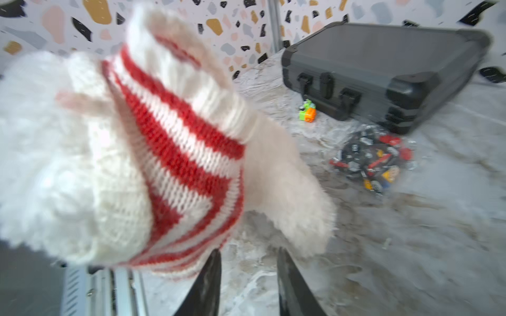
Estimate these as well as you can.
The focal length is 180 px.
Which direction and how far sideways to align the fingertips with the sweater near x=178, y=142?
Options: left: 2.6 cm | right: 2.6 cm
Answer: left: 2.6 cm
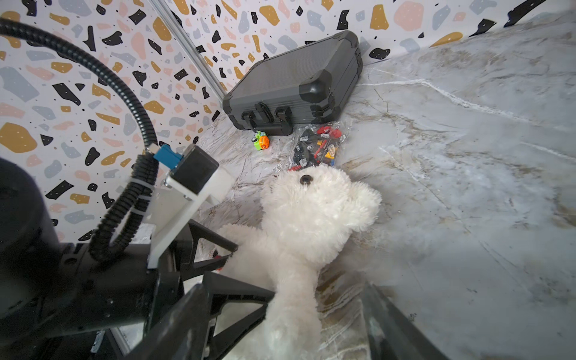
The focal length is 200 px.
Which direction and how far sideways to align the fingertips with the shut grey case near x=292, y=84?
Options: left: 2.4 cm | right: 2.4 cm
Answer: right: 2.4 cm
